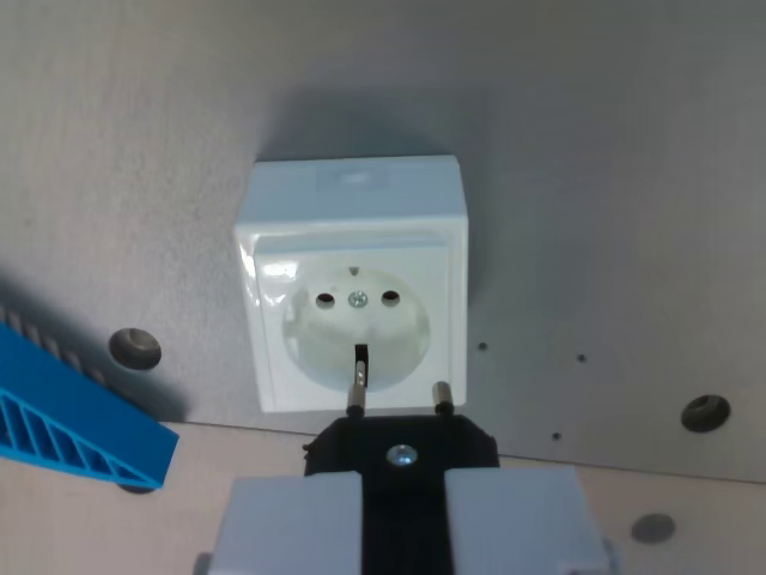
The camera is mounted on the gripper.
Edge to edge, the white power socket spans six centimetres.
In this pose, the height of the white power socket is five centimetres.
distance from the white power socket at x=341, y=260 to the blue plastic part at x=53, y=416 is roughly twelve centimetres
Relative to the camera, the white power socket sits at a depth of nineteen centimetres.
